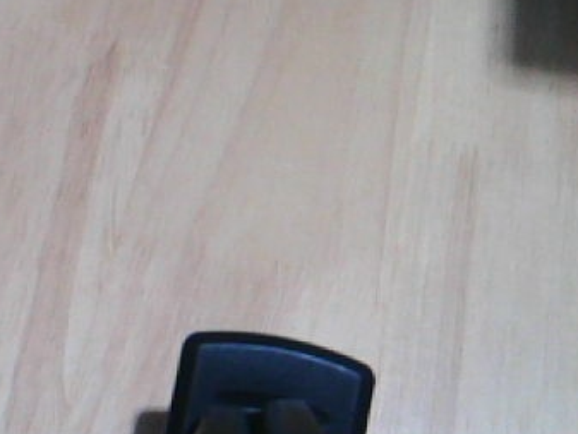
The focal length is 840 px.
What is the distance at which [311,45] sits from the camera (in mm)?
269

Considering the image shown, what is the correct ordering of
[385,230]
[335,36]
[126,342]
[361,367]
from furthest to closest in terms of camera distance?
[335,36] > [385,230] > [126,342] > [361,367]

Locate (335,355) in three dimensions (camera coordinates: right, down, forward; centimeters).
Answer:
(0.7, 2.2, 13.1)

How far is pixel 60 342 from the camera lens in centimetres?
22.1

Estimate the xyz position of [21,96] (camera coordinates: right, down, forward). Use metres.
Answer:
(-0.079, -0.036, 0.249)

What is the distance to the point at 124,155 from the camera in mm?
245

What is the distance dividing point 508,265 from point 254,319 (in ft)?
0.247

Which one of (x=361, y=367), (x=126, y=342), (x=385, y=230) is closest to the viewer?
(x=361, y=367)

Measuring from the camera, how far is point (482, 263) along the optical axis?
0.244m

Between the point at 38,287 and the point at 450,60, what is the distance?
14.5 cm

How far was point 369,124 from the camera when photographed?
0.259m

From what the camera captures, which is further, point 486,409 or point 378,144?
point 378,144

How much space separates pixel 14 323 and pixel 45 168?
0.152ft

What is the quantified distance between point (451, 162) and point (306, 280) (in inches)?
2.35

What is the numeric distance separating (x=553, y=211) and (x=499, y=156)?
0.023 meters

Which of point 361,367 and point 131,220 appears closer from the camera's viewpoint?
point 361,367

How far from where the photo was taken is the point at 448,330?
23.4cm

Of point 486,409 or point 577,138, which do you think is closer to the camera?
point 486,409

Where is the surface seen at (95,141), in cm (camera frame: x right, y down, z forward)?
(-5.7, -2.2, 24.6)

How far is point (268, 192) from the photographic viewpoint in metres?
0.245

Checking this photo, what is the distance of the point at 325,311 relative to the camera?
232 mm

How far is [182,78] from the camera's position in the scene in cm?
25.8
